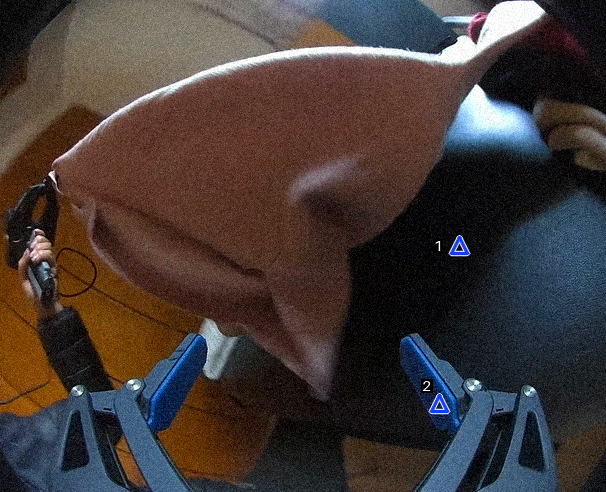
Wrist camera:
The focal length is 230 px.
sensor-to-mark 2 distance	6 centimeters
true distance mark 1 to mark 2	14 centimeters
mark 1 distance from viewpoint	16 centimeters
